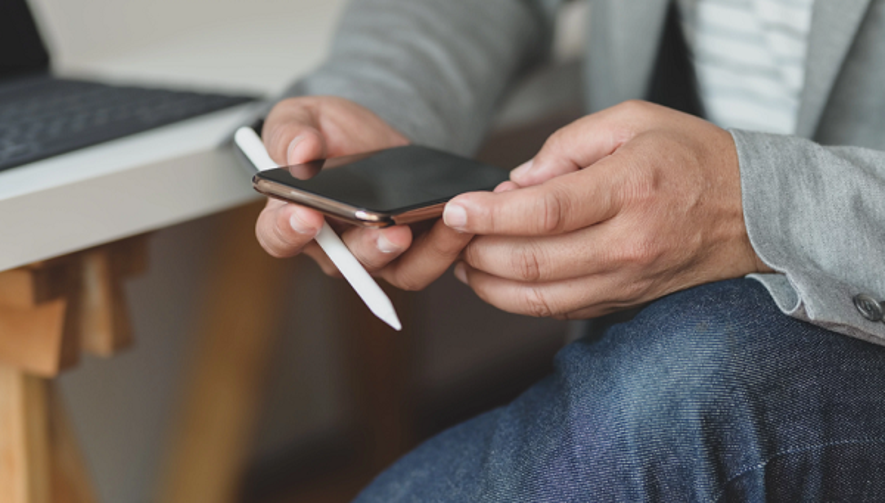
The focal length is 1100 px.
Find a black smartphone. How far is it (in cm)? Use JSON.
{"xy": [379, 183], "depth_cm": 61.8}
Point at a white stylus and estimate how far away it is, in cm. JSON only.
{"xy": [328, 239], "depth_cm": 60.6}
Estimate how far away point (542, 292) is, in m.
0.64
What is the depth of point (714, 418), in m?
0.58
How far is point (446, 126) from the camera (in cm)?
85.2
